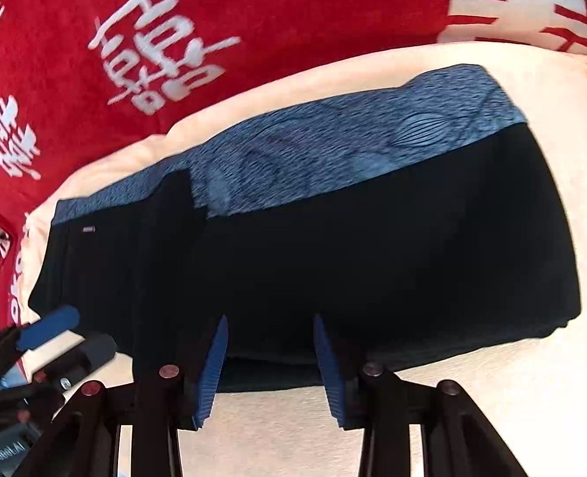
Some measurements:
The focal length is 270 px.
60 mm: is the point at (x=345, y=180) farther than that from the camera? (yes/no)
yes
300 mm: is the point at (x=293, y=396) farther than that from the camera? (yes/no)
no
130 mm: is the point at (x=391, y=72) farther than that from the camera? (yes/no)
yes
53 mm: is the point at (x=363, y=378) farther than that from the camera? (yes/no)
yes
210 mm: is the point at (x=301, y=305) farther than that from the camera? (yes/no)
no
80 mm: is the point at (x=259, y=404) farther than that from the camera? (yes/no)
yes
